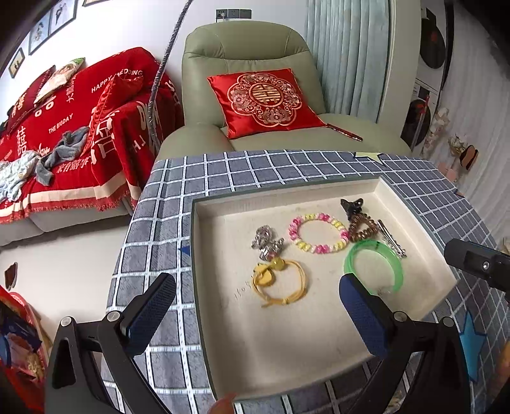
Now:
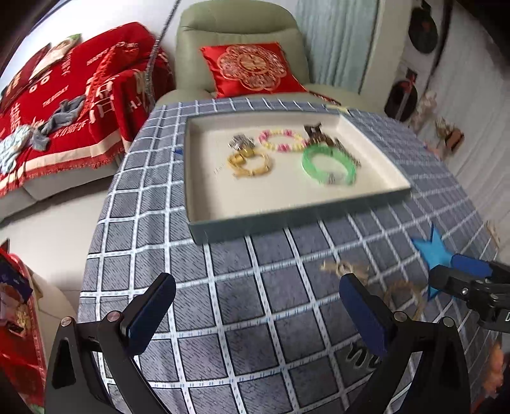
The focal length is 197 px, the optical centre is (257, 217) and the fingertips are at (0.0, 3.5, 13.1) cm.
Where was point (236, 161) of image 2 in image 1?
[264, 283]
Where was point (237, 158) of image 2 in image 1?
[265, 277]
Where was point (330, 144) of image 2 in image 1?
[373, 228]
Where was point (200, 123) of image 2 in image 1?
[212, 206]
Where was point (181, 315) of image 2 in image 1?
out of view
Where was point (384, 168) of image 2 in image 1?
[431, 258]
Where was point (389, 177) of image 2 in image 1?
[437, 273]
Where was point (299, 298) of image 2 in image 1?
out of view
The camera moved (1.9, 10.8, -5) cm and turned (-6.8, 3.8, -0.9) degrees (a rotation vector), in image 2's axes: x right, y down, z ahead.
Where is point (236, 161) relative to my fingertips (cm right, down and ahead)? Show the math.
Same point in image 1: (264, 283)
Lens distortion: small
With the camera's turn undone = (264, 283) rotated by (6.8, -3.8, 0.9) degrees = (250, 258)
Shift in y = 258 - 161 = 97 px
Pixels from centre = 258 - 217 = 41 px
Depth = (focal length * move down - pixels from centre * move ahead) / shift = (197 * 10.8 - 41 * (-5)) / 97 = (2127.6 - (-205)) / 97 = 2332.6 / 97 = 24.0 cm
Right of the camera ~ -2.7 cm
Down from the camera ~ -7.1 cm
From the fingertips = (right, down, depth) - fingertips = (-2.7, -7.1, 24.0) - (0.0, 3.5, 13.1) = (-2.7, -10.6, 10.9) cm
Is that point where the fingertips would close? no
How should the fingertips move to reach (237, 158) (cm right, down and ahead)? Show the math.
Same point in image 1: (265, 277)
Lens distortion: small
With the camera's turn undone = (265, 277) rotated by (6.8, -3.8, 0.9) degrees = (251, 252)
Shift in y = 252 - 158 = 94 px
Pixels from centre = 252 - 217 = 35 px
Depth = (focal length * move down - pixels from centre * move ahead) / shift = (197 * 10.8 - 35 * (-5)) / 94 = (2127.6 - (-175)) / 94 = 2302.6 / 94 = 24.5 cm
Right of the camera ~ -2.5 cm
Down from the camera ~ -7.6 cm
From the fingertips = (right, down, depth) - fingertips = (-2.5, -7.6, 24.5) - (0.0, 3.5, 13.1) = (-2.5, -11.1, 11.4) cm
Is that point where the fingertips would close? no
